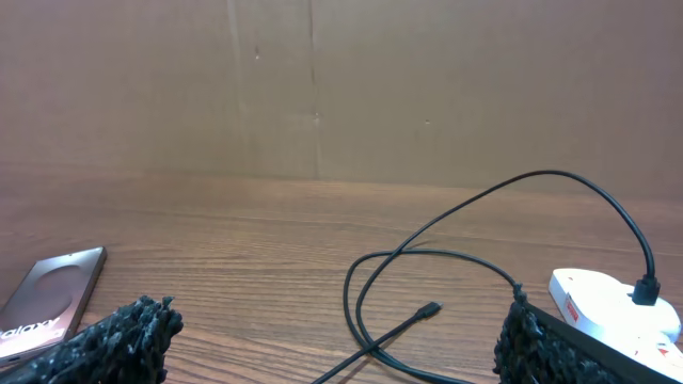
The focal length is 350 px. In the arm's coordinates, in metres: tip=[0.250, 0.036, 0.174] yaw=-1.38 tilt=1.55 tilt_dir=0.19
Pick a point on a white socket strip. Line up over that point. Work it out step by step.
White socket strip: at (614, 299)
Going straight down, the gripper lands: below the image
Offset right in the image ≈ 0.224 m
Offset up in the image ≈ 0.145 m
Image right, in the arm's axes = (cos(yaw), sin(yaw)) = (cos(-1.38), sin(-1.38)) = (0.190, -0.982)
Image up, in the arm's axes = (-sin(yaw), cos(yaw)) = (0.982, 0.190)
Move = offset right · image right + offset up · image up = 0.224 · (0.190, -0.982) + 0.145 · (0.982, 0.190) = (0.185, -0.192) m
Goal = tip + move = (0.250, 0.036) + (0.185, -0.192) = (0.435, -0.156) m
Length of the move = √(0.185² + (-0.192)²) = 0.267 m
Already lined up (within 0.02 m)? 0.267 ≥ 0.02, so no
